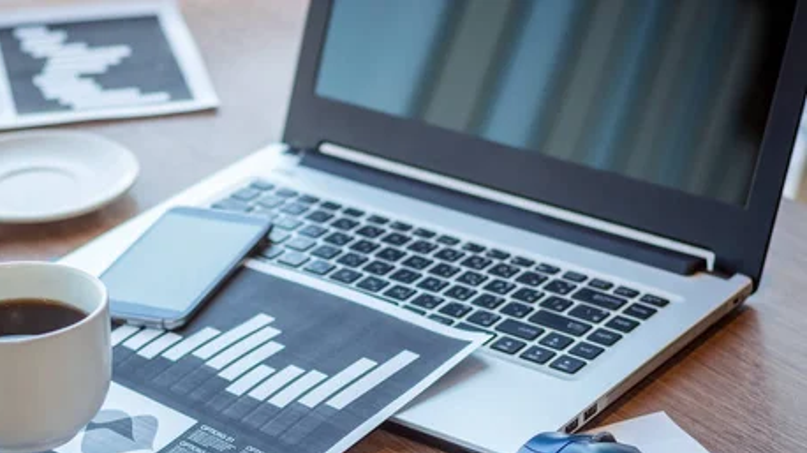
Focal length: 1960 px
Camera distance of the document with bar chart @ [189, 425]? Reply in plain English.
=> The image puts the document with bar chart @ [189, 425] at a depth of 38.2 inches.
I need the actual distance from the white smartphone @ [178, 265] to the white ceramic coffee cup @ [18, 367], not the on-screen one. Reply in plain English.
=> Measured in 3D, the distance from the white smartphone @ [178, 265] to the white ceramic coffee cup @ [18, 367] is 9.1 inches.
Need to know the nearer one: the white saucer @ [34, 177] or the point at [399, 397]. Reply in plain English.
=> Measured from the camera, the closer of the white saucer @ [34, 177] and the point at [399, 397] is the point at [399, 397].
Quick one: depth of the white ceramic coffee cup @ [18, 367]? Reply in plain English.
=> The white ceramic coffee cup @ [18, 367] has a depth from the camera of 34.5 inches.
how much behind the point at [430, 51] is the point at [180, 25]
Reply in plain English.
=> From the viewpoint, the point at [180, 25] is farther than the point at [430, 51] by approximately 11.6 inches.
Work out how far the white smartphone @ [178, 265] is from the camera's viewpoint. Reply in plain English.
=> Looking through the camera, the white smartphone @ [178, 265] is about 43.0 inches away.
